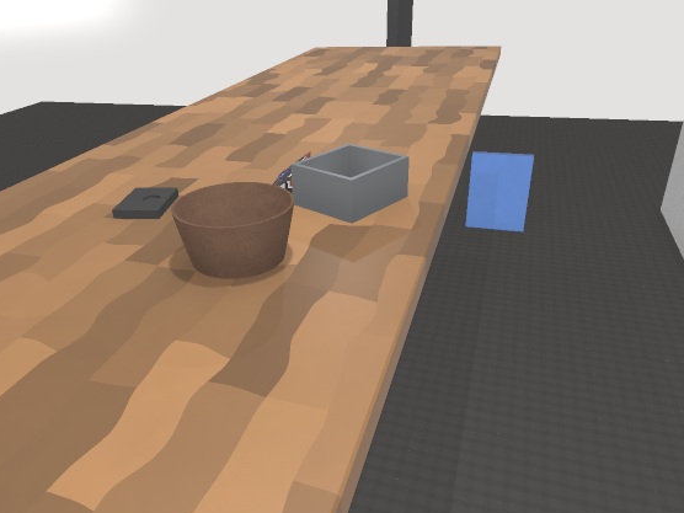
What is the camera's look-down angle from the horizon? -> about 27 deg
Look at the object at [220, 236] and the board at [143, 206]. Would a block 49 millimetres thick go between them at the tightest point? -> yes
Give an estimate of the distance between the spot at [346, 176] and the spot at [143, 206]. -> about 237 millimetres
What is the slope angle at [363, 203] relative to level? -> about 90 deg
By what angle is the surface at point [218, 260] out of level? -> about 77 deg
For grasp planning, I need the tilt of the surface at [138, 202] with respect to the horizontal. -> about 2 deg
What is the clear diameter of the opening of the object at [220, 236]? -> about 109 millimetres
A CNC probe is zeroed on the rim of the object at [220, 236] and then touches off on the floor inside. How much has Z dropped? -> about 47 millimetres
